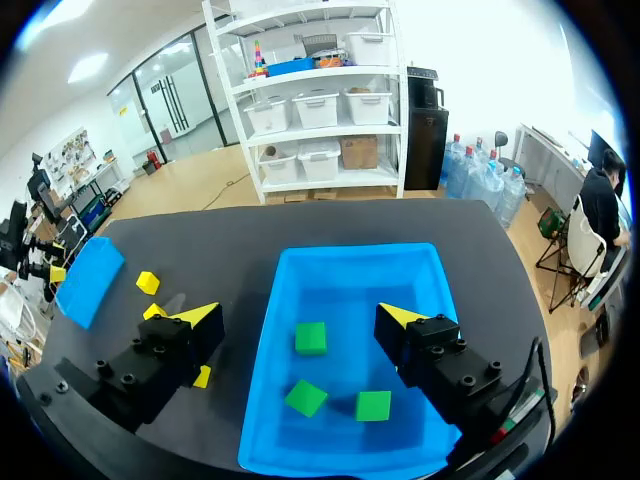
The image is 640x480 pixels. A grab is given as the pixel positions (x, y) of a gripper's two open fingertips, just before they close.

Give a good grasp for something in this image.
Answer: [[145, 303], [159, 269]]

